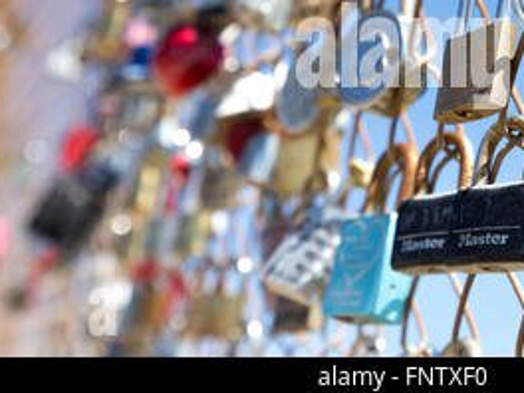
Longest side of the teal padlock at (372, 253) — how long, in inches? Leave out the unit. Answer: 3
How far is the brass padlock at (479, 46) from the teal padlock at (372, 253), in inches? Leave out the unit. Answer: 4
how far away is the brass padlock at (479, 46) from the camera in this shot
[inches] Leave out the unit. Answer: 24
